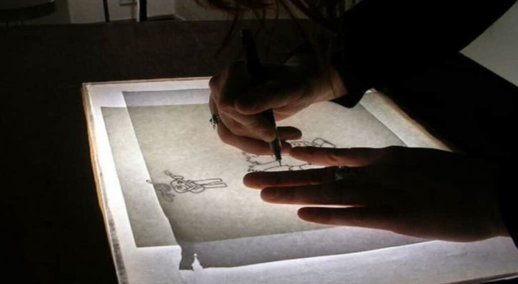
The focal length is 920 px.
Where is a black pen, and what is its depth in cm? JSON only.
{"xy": [258, 80], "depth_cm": 75.2}
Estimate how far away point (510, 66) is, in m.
0.889
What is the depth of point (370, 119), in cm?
80.1
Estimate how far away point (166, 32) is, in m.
1.002
